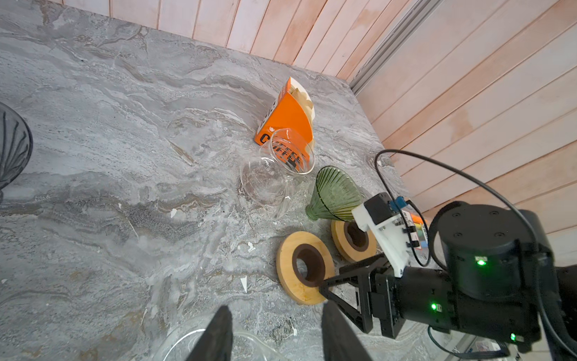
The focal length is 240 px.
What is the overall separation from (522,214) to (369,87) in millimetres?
699

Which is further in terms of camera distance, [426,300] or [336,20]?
[336,20]

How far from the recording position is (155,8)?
1.432ft

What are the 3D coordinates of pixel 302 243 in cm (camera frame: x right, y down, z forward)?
(2.0, 9.2, 37.4)

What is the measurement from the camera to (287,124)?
41.9cm

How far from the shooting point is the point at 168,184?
0.33 meters

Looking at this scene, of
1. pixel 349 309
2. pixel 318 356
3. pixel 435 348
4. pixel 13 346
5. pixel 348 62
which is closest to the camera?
pixel 13 346

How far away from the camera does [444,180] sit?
2.236 feet

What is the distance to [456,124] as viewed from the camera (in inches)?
25.71

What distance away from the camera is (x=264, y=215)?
0.39 metres

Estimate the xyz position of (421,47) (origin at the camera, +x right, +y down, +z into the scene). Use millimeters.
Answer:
(379, -356, 702)

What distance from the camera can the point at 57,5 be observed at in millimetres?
370

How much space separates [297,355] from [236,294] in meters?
0.11

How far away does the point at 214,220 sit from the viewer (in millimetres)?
342

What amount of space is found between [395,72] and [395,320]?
0.71m

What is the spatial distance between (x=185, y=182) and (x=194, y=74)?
0.23 metres

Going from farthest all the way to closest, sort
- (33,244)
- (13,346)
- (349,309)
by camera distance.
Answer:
1. (349,309)
2. (33,244)
3. (13,346)

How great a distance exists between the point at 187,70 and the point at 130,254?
0.34m

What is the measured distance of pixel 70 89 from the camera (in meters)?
0.32

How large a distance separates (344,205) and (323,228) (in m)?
0.06

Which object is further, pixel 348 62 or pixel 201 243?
pixel 348 62

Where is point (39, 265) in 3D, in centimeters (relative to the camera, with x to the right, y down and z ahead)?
(-24.9, 7.9, 22.3)

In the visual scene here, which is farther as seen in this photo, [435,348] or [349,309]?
[435,348]
